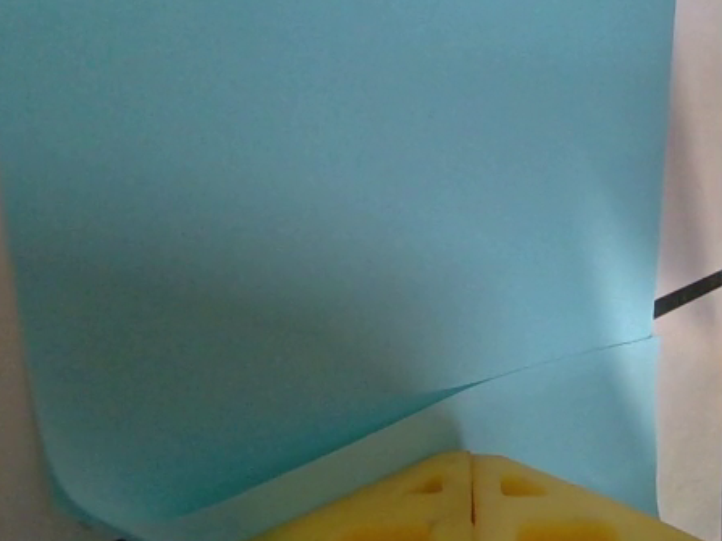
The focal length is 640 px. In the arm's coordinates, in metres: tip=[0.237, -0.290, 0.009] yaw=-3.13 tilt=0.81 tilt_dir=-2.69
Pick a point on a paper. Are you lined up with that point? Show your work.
Paper: at (328, 155)
Spot straight below the gripper: (455, 483)
Error right in the picture ≈ -0.020 m
Error up in the picture ≈ 0.048 m
Picture right, in the arm's axes = (cos(yaw), sin(yaw)) = (cos(-3.13), sin(-3.13)) = (-1.000, -0.012)
Picture up, in the arm's axes = (-sin(yaw), cos(yaw)) = (0.012, -1.000)
Move = error right · picture right + error up · picture up = -0.020 · (-1.000, -0.012) + 0.048 · (0.012, -1.000) = (0.021, -0.048) m
Goal = tip + move = (0.237, -0.290) + (0.021, -0.048) = (0.258, -0.338) m
Length of the move = √(0.021² + (-0.048)²) = 0.052 m
Lined up (within 0.02 m)? 0.052 ≥ 0.02, so no
